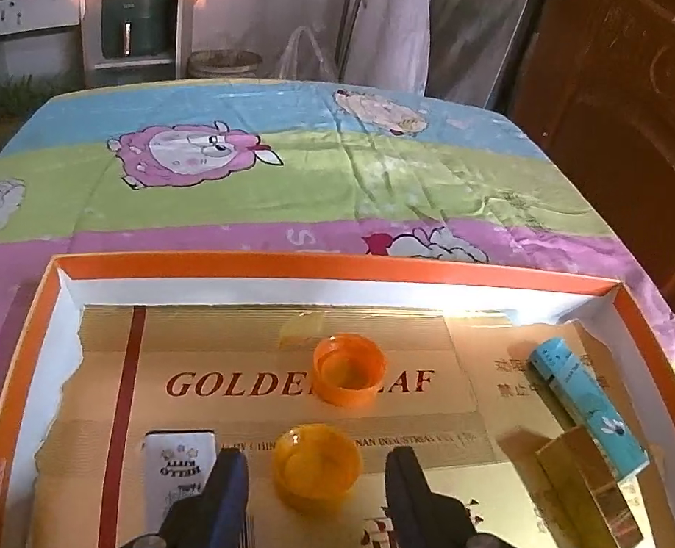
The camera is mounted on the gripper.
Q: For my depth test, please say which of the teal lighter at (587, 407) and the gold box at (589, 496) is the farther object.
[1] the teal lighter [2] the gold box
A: 1
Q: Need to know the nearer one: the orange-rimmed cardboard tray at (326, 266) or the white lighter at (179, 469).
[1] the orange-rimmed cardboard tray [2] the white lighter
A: 2
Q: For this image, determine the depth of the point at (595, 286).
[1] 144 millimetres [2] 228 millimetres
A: 2
